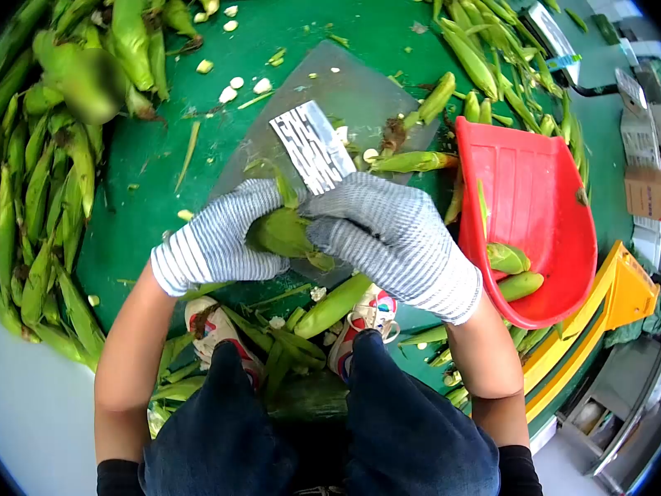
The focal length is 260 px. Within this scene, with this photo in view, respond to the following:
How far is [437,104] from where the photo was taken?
0.436 m

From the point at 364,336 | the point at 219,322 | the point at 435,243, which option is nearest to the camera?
the point at 435,243

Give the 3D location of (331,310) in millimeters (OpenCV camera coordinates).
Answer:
(1, 113, 453)

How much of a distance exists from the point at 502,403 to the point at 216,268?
1.115 feet

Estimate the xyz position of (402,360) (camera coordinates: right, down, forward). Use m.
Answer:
(0.165, 0.257, 0.525)

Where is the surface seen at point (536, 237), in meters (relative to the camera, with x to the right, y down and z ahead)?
(0.616, -0.032, 0.575)

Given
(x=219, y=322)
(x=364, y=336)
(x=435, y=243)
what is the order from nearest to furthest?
(x=435, y=243)
(x=364, y=336)
(x=219, y=322)

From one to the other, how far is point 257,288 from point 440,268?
41.0cm

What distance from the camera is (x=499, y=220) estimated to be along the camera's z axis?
1.763 feet

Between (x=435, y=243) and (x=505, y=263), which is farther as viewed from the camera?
(x=505, y=263)

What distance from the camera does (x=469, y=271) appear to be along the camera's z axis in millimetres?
165

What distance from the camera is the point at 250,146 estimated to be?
0.413 meters

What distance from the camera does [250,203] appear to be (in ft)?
0.659

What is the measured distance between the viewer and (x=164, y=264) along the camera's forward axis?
0.184 m

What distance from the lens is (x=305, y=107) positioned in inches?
16.35

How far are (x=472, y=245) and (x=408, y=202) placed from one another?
0.329 m

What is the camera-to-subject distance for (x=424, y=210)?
140 mm

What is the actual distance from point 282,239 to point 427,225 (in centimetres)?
10.8

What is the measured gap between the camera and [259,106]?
0.406m

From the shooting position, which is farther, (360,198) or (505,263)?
(505,263)

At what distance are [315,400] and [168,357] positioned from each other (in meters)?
0.315

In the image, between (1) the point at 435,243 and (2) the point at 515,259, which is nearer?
(1) the point at 435,243

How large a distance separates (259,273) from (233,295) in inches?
11.19
